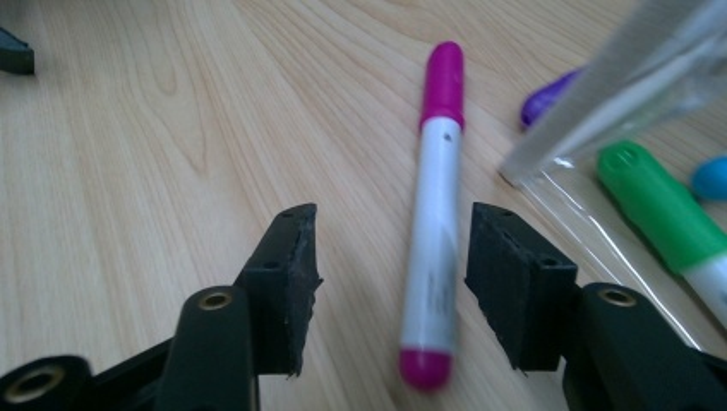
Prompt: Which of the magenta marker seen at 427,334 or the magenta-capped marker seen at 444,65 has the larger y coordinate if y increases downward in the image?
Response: the magenta marker

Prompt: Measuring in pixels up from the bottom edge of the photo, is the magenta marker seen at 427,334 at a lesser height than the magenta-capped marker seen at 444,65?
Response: yes

